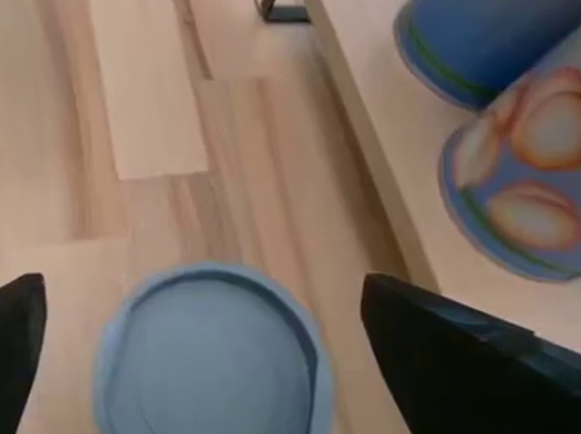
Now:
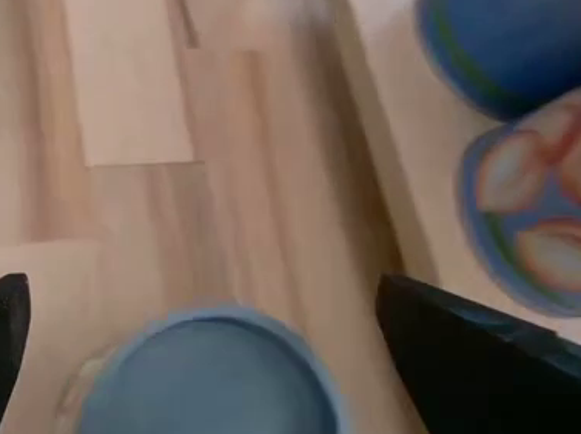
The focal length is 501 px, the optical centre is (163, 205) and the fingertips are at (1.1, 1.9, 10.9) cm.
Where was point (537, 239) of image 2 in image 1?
[504, 204]
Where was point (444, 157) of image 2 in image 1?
[426, 148]
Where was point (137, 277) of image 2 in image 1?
[163, 266]
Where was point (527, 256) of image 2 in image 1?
[500, 221]
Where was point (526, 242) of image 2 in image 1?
[496, 208]
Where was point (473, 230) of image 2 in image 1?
[453, 204]
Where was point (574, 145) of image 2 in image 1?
[518, 117]
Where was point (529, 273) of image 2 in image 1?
[505, 237]
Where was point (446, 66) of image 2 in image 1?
[426, 72]
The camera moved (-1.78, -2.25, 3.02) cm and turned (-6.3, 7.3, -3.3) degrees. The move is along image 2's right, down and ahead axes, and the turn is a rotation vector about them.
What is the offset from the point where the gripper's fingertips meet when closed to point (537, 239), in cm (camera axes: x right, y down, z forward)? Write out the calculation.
Match in image 1: (504, 204)
Lens distortion: small
Corrected for the turn = (504, 204) rotated by (6.3, -7.3, 3.3) degrees = (420, 167)
Shift in x = 420 - 537 = -117 px
Pixels from centre = 420 - 163 = 257 px
Depth = (focal length * move right - pixels from centre * move ahead) / shift = (501 * (-1.78) - 257 * 3.02) / (-117) = (-891.78 - 776.14) / (-117) = -1667.92 / (-117) = 14.3 cm
Right of the camera = (x - centre x) * depth / focal length = (537 - 163) * 14.3 / 501 = 10.7 cm
Down from the camera = (y - centre y) * depth / focal length = (239 - 205) * 14.3 / 501 = 1.0 cm
Offset = (right, down, depth) - fingertips = (10.7, 1.0, 14.3) - (1.1, 1.9, 10.9) = (9.6, -0.9, 3.4) cm
Between the fingers? no
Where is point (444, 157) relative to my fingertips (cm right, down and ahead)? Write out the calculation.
Match in image 1: (426, 148)
Lens distortion: small
Corrected for the turn = (426, 148) rotated by (6.3, -7.3, 3.3) degrees = (357, 109)
Shift in x = 357 - 444 = -87 px
Pixels from centre = 357 - 163 = 194 px
Depth = (focal length * move right - pixels from centre * move ahead) / shift = (501 * (-1.78) - 194 * 3.02) / (-87) = (-891.78 - 585.88) / (-87) = -1477.66 / (-87) = 17.0 cm
Right of the camera = (x - centre x) * depth / focal length = (444 - 163) * 17.0 / 501 = 9.5 cm
Down from the camera = (y - centre y) * depth / focal length = (157 - 205) * 17.0 / 501 = -1.6 cm
Offset = (right, down, depth) - fingertips = (9.5, -1.6, 17.0) - (1.1, 1.9, 10.9) = (8.4, -3.5, 6.1) cm
Between the fingers? no
